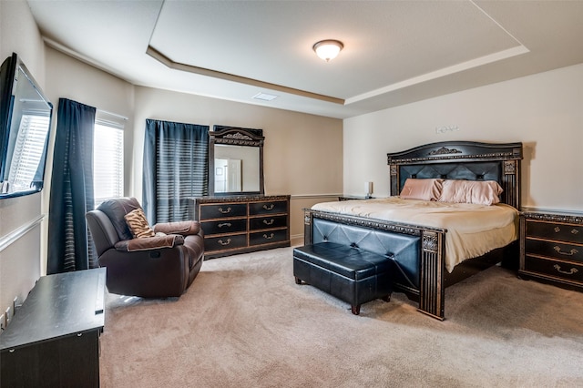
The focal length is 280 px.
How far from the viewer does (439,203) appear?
3.98m

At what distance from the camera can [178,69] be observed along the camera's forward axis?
3553mm

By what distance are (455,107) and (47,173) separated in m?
5.64

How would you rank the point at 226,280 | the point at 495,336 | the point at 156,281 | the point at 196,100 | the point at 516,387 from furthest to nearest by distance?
the point at 196,100, the point at 226,280, the point at 156,281, the point at 495,336, the point at 516,387

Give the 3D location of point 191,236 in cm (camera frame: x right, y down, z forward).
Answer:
(-127, 54, 357)

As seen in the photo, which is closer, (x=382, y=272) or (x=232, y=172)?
(x=382, y=272)

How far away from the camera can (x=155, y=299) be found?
9.41ft

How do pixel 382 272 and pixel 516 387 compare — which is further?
pixel 382 272

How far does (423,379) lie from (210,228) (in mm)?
3366

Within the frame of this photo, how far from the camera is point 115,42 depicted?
112 inches

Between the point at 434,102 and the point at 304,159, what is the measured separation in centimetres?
259

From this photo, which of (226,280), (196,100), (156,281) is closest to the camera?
(156,281)

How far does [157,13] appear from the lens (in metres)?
2.37

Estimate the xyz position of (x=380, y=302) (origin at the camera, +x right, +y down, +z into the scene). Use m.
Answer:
(0.88, 1.07, 2.77)

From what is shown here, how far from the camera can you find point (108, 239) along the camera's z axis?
272 cm

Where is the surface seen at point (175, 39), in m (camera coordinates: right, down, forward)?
(-1.21, -1.61, 2.92)

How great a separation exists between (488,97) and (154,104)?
16.6 feet

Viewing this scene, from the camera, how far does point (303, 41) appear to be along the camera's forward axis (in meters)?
2.95

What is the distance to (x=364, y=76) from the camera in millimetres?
4008

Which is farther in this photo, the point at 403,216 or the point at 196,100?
the point at 196,100

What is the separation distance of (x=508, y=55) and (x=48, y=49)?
16.6 feet

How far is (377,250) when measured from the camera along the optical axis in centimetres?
298

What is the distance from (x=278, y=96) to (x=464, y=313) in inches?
153
